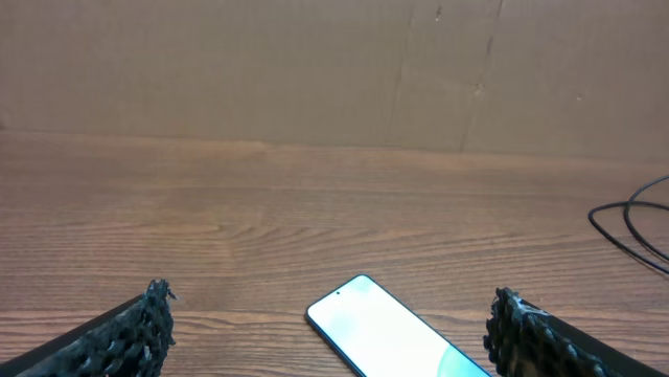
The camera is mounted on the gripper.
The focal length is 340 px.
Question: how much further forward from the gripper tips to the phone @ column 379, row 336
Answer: around 125 millimeters

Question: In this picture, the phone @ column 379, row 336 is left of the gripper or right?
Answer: right

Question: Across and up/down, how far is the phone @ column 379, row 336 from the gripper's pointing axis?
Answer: 37 millimeters right, 158 millimeters down

